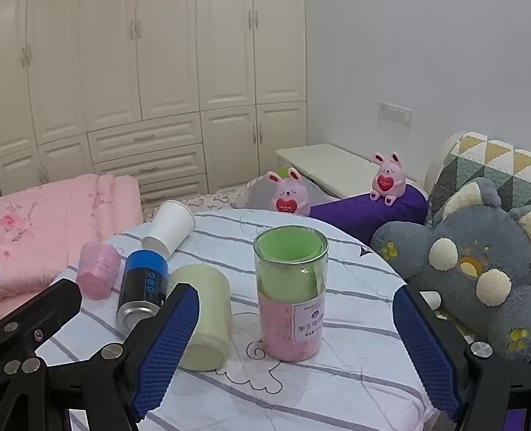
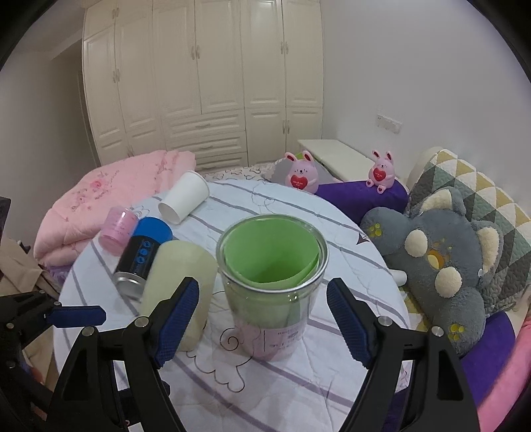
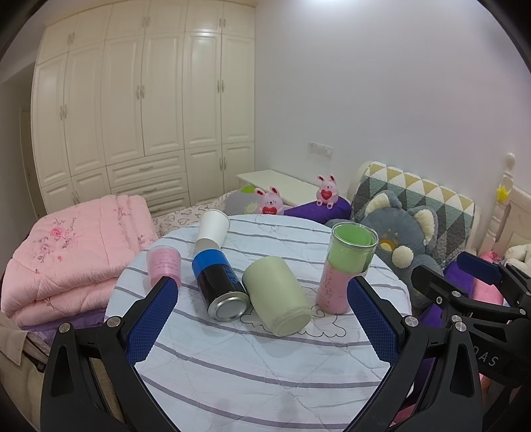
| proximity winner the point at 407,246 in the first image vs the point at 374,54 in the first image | point at 407,246 in the first image |
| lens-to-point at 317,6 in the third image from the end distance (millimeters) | 1733 |
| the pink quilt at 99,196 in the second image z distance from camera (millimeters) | 827 |
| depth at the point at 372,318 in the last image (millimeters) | 77 |
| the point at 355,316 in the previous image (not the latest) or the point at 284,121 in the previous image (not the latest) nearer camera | point at 355,316 in the previous image (not the latest) |
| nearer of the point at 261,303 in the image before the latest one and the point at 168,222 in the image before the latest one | point at 261,303 in the image before the latest one |
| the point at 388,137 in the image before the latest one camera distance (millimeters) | 1036 |
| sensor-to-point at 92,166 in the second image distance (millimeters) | 2161 |
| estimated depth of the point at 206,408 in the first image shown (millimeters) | 254 |
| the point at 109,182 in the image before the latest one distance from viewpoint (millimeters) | 955 |
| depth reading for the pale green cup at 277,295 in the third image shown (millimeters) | 252 |
